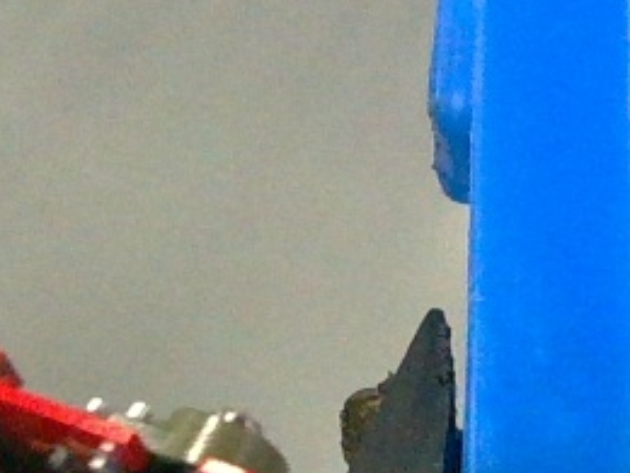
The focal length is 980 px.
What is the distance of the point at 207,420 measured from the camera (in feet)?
1.432

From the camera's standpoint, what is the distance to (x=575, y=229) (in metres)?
0.077

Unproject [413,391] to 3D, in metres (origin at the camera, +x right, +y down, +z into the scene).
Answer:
(0.008, 0.013, 0.085)

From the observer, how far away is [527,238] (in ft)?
0.256

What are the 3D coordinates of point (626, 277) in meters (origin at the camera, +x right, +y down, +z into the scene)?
(0.025, 0.003, 0.076)

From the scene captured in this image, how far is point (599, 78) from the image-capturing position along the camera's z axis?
7.9cm

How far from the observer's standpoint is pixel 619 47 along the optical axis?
0.079m

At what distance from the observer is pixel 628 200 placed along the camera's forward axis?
0.077 m

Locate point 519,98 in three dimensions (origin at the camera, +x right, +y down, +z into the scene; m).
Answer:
(0.017, -0.011, 0.080)

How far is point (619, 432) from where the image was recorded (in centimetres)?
7.6

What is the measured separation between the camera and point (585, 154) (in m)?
0.078

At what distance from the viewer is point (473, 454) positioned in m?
0.075
